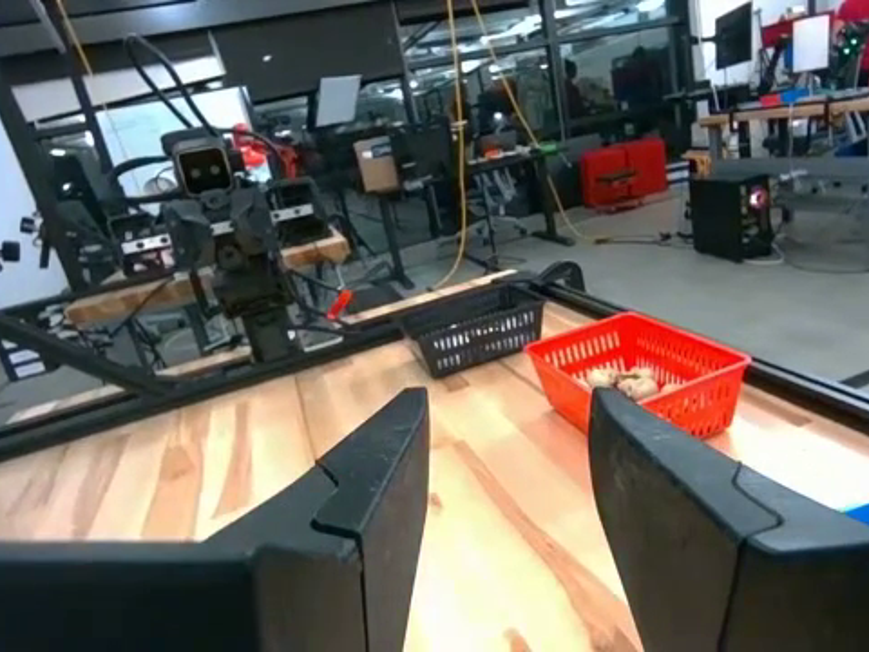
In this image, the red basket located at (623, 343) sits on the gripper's right.
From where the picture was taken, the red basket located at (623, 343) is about fifty-four centimetres away.
